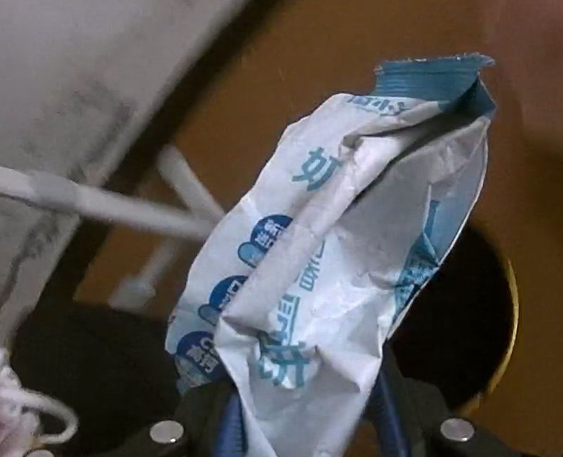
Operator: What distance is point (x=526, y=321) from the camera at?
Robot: The depth is 0.480 meters.
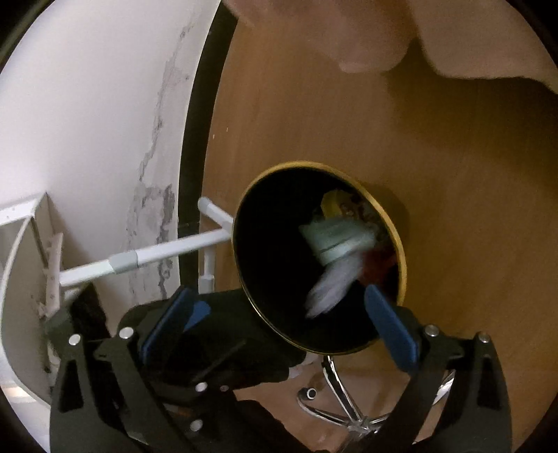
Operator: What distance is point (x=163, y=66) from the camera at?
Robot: The depth is 0.491 meters.
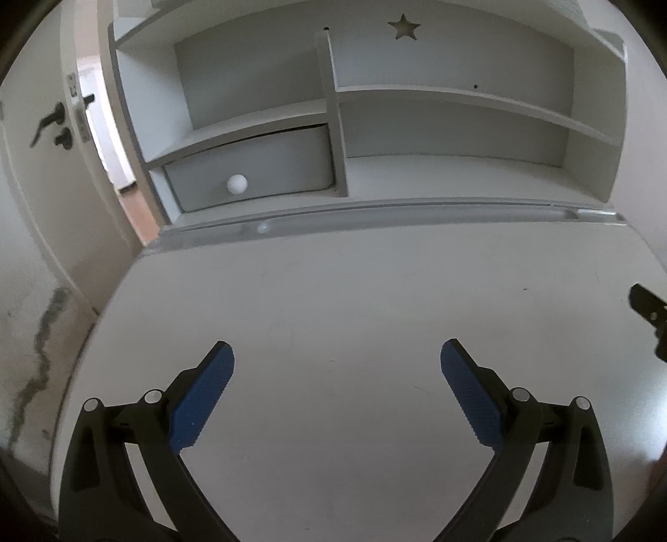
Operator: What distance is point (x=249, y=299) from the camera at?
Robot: The depth is 0.209 meters.
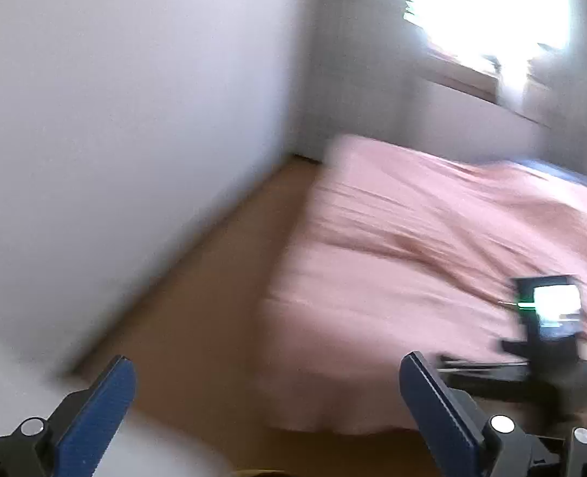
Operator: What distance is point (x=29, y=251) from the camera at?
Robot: The depth is 0.586 meters.
